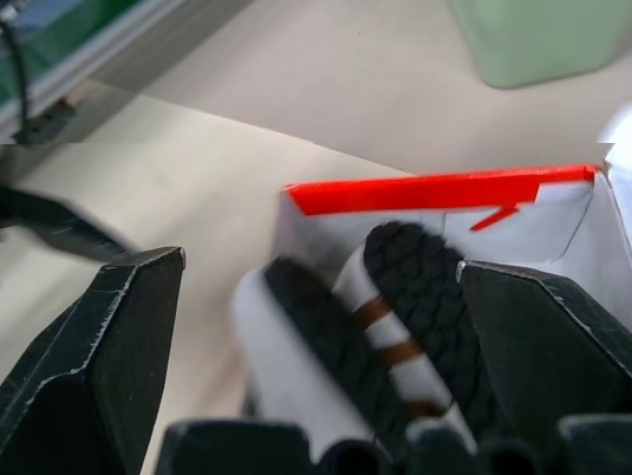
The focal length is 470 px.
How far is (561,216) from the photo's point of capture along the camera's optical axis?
0.736ft

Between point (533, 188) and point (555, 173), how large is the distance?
11 millimetres

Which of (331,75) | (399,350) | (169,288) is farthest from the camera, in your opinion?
(331,75)

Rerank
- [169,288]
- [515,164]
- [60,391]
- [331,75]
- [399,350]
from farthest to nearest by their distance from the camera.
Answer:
1. [331,75]
2. [515,164]
3. [399,350]
4. [169,288]
5. [60,391]

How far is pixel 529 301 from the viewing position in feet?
0.26

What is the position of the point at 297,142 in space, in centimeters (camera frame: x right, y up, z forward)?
(-1.5, 7.6, 37.5)

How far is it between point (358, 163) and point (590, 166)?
16.8cm

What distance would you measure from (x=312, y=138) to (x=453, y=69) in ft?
0.41

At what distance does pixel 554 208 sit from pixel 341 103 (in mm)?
212

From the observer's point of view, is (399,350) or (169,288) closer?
(169,288)

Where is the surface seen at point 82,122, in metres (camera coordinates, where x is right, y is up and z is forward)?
(-0.236, 0.117, 0.459)

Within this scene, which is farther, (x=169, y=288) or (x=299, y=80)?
(x=299, y=80)

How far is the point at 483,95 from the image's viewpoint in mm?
356

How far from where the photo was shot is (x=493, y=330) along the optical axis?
3.64 inches

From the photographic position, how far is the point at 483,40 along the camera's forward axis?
32.2 cm

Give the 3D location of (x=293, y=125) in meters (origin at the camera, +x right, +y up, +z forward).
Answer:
(-0.019, 0.092, 0.387)

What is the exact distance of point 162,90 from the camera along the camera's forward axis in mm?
458

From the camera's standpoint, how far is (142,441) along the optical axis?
0.229 ft

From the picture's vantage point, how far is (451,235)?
0.808ft

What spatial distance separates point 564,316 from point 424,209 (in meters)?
0.17

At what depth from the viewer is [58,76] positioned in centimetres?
40.3

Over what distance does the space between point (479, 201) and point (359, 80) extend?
0.687ft

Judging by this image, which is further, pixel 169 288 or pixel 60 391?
pixel 169 288
